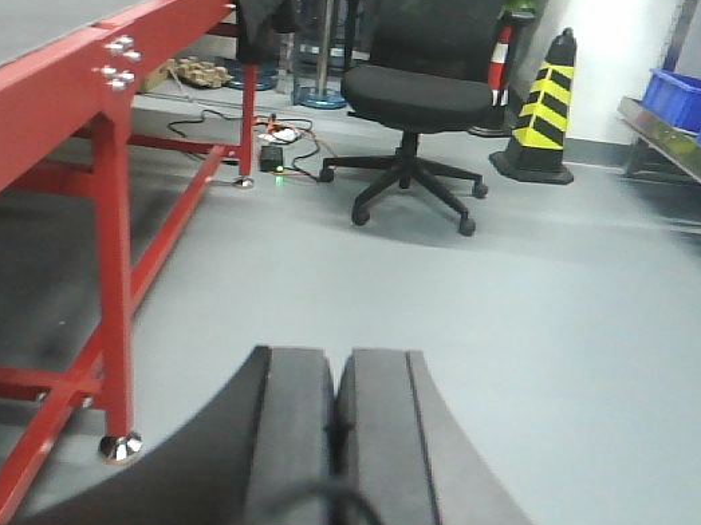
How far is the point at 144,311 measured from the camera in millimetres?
1653

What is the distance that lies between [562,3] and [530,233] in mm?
1377

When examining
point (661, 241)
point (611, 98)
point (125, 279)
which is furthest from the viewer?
point (611, 98)

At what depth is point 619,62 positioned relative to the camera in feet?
9.690

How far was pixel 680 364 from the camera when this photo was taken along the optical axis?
5.845 ft

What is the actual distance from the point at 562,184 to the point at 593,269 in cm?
79.8

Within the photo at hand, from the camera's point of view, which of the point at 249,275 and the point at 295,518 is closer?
the point at 295,518

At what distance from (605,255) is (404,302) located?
854 millimetres

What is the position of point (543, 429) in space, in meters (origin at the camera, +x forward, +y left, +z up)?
(1.481, -0.418, -0.362)

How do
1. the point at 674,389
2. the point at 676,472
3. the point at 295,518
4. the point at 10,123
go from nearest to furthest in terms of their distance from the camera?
the point at 295,518 < the point at 10,123 < the point at 676,472 < the point at 674,389

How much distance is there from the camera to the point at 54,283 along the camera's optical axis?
5.564 feet

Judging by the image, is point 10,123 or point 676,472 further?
point 676,472

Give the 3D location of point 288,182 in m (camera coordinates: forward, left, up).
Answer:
(2.517, 0.234, 0.305)

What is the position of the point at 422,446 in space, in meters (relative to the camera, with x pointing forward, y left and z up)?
(0.093, -0.010, -0.025)

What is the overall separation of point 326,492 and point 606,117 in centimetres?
325.9

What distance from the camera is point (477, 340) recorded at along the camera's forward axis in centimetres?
174.4

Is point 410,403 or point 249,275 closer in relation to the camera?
point 410,403

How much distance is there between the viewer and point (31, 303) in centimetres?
160.2

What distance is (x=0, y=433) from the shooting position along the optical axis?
1230 mm

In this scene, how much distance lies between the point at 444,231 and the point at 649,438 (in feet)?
3.322

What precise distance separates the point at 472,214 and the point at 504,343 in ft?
2.721

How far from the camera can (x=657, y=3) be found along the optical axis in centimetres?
283.9

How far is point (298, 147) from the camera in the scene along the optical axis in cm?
285.8
